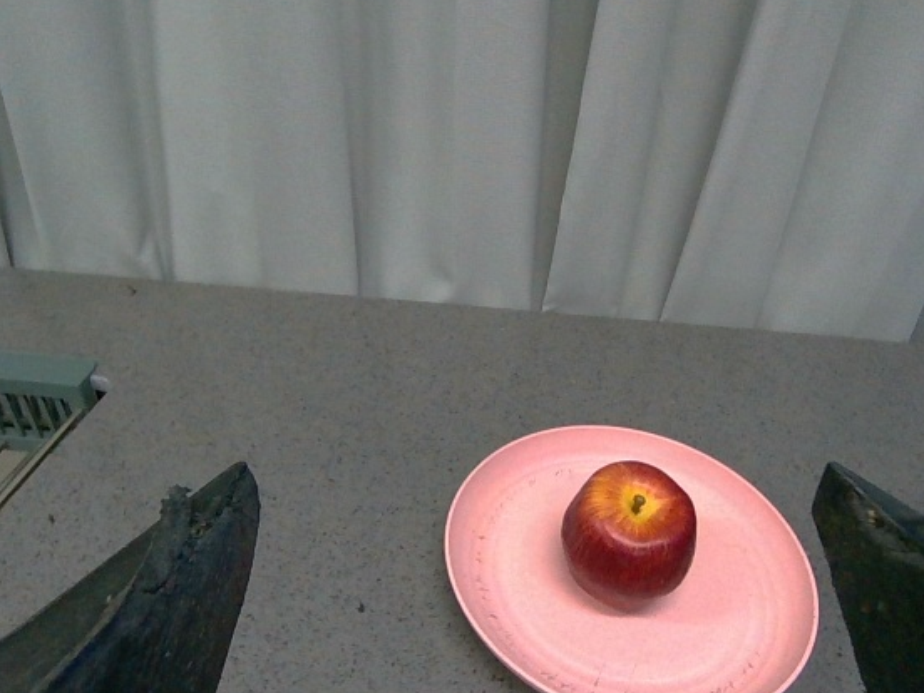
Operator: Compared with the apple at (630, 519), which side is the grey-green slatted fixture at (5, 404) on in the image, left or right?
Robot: left
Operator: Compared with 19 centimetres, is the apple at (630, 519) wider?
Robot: No
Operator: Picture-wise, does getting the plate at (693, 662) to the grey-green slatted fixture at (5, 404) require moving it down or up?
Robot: up
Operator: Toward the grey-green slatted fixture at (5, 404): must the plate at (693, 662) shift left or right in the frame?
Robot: left
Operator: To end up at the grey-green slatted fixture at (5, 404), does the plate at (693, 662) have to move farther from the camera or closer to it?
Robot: farther
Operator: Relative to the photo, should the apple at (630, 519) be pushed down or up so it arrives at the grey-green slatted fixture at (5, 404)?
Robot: up
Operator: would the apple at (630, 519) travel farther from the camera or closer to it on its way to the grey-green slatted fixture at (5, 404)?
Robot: farther
